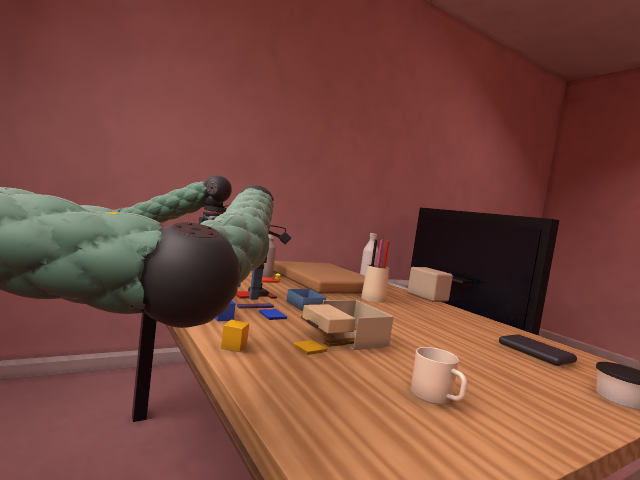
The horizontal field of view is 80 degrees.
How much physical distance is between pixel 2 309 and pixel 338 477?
2.293 metres

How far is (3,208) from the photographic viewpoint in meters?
0.367

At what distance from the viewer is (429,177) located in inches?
140.70

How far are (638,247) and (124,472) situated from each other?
4.667m

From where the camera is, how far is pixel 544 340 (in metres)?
1.409

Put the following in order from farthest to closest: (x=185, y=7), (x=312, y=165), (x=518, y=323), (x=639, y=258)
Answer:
1. (x=639, y=258)
2. (x=312, y=165)
3. (x=518, y=323)
4. (x=185, y=7)

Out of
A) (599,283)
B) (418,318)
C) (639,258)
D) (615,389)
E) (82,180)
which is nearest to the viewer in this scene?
(615,389)

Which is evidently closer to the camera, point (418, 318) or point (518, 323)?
point (418, 318)

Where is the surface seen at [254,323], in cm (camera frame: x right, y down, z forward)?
(-19.7, 25.2, 115.6)

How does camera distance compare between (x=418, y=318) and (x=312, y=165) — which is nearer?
(x=418, y=318)

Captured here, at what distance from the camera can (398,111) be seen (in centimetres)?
327.4

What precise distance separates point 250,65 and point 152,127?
30.49 inches

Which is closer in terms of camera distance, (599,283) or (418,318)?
(418,318)

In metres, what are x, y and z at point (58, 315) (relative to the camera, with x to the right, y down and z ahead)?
(-1.490, 0.430, 2.185)

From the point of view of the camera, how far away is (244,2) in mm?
2486

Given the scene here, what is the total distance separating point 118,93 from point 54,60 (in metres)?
0.320

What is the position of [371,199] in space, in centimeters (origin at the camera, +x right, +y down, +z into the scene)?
(43.7, -34.3, 325.1)

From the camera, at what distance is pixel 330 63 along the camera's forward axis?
2872mm

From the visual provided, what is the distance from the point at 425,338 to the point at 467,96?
10.418 ft

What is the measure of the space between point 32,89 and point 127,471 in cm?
190.5

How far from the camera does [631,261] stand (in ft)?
12.723

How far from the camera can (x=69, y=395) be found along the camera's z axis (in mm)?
1973

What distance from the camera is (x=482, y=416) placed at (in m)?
0.766
